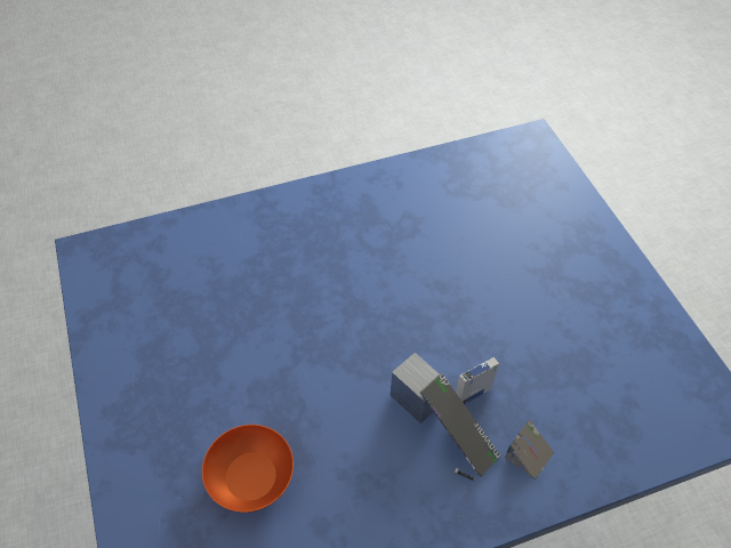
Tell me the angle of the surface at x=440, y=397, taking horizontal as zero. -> Approx. 33°.
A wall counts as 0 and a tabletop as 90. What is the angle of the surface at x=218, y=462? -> Approx. 43°.
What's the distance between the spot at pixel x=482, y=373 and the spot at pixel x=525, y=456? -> Approx. 12.9 centimeters.
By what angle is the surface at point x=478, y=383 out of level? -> Approx. 90°.
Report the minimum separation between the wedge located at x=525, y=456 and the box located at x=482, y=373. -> Approx. 8.0 centimeters.
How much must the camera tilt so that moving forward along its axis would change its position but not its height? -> Approx. 53°.
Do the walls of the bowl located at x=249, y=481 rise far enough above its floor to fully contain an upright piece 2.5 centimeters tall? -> Yes.
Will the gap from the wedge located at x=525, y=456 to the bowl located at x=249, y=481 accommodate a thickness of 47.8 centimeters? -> No.
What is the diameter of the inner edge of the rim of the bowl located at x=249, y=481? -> Approx. 12.2 centimeters.
